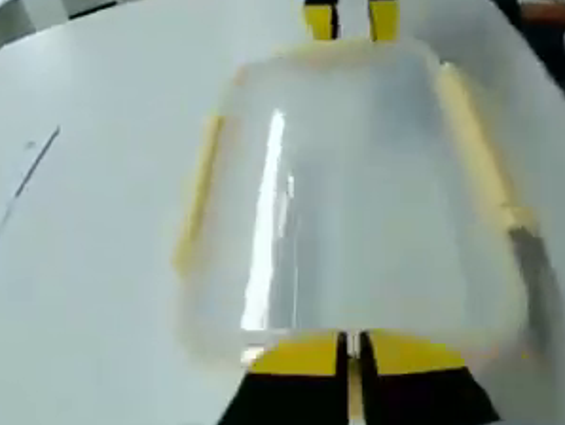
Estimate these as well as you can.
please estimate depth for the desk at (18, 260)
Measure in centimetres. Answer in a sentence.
From the viewpoint of this photo, the desk at (18, 260) is 32.4 centimetres away.
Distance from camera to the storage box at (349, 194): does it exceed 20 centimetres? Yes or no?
Yes.
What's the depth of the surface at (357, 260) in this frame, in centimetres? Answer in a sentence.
Relative to the camera, the surface at (357, 260) sits at a depth of 24.5 centimetres.
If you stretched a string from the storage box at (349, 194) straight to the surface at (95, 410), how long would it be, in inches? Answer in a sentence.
The real-world distance between the storage box at (349, 194) and the surface at (95, 410) is approximately 9.3 inches.
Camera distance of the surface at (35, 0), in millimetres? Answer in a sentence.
The distance from the camera to the surface at (35, 0) is 2167 millimetres.
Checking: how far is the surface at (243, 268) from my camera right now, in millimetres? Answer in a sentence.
Measured from the camera, the surface at (243, 268) is 264 millimetres away.
